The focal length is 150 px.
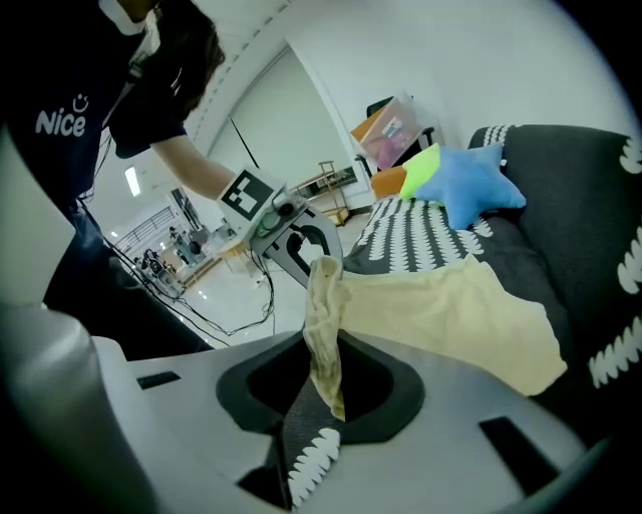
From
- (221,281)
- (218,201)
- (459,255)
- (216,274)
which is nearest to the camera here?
(218,201)

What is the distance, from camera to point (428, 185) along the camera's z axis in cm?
43.7

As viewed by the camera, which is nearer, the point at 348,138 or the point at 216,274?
the point at 348,138

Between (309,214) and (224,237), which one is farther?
(224,237)

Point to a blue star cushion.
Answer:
(466, 182)

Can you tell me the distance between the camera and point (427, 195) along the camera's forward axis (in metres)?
0.45

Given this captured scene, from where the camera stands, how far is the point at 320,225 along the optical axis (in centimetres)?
20.0

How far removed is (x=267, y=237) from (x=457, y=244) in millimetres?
440

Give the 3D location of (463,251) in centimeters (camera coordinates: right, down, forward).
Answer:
(34.3, -1.5, 28.9)

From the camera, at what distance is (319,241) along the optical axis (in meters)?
0.22

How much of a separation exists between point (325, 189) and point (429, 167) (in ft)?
5.15

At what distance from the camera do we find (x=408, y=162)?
24.51 inches

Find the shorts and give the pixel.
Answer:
[451, 312]

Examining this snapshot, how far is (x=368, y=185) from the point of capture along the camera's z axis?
1645mm

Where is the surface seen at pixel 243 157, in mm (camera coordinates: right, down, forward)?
(-1487, -1878, 2331)

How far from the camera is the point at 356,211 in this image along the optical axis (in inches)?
74.72

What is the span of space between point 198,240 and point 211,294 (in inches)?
92.26

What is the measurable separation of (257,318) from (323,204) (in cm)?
158.8

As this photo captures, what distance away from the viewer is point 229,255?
5.873 feet
